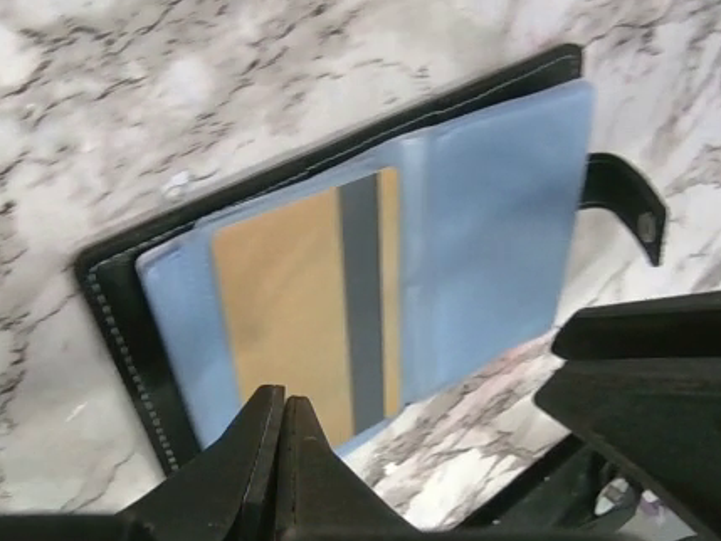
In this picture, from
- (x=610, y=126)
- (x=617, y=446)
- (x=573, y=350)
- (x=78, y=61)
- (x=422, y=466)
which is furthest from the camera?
(x=422, y=466)

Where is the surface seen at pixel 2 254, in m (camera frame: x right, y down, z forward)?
(-0.071, -0.003, 0.126)

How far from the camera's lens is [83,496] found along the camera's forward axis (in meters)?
0.162

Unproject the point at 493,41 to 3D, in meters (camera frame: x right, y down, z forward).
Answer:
(0.036, -0.062, 0.188)

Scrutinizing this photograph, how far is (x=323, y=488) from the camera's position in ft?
0.285

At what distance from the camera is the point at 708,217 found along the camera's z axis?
0.324m

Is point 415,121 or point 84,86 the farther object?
point 415,121

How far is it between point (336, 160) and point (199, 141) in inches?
1.46

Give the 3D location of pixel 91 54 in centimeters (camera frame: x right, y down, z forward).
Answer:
(-5.1, -4.1, 12.3)

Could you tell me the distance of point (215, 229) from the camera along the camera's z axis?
0.486 ft

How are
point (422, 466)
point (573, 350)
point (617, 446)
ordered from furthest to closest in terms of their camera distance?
point (422, 466) → point (573, 350) → point (617, 446)

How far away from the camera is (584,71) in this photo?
0.712 feet

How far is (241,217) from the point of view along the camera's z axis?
0.151m

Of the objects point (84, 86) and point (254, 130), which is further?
point (254, 130)

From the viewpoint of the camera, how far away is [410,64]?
0.568 feet

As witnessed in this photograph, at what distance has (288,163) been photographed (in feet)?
0.528

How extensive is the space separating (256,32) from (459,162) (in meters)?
0.069

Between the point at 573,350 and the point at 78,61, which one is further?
the point at 573,350

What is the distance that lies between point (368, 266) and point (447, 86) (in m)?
0.053

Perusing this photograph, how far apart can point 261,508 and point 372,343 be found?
0.117m

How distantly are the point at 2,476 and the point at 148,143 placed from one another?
0.085 metres

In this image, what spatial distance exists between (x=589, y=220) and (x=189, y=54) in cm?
17.4

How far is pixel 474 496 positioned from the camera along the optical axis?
301 millimetres
